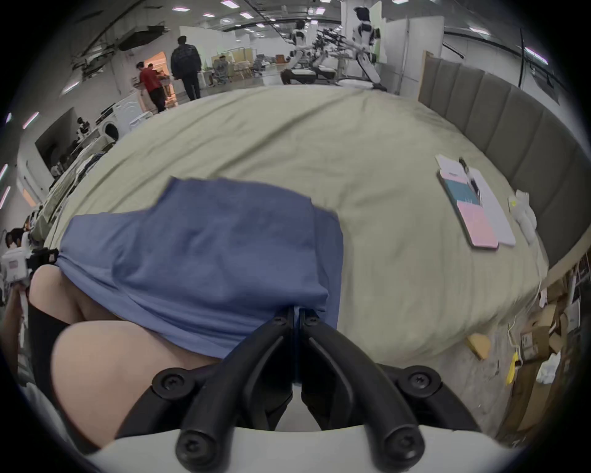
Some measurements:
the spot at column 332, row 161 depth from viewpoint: 0.231 metres
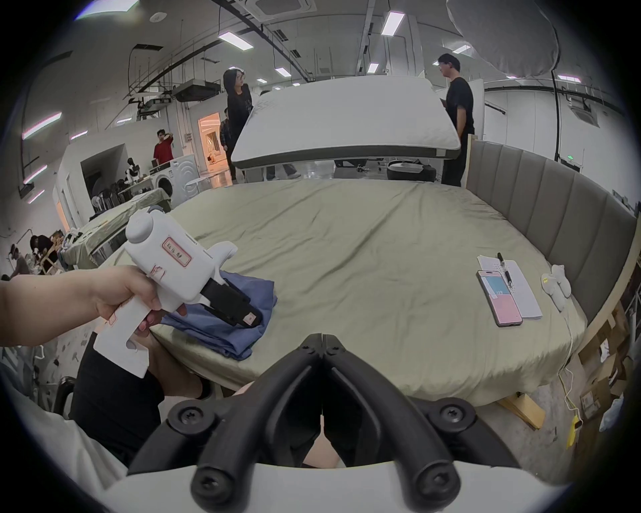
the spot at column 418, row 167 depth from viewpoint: 2.258 metres
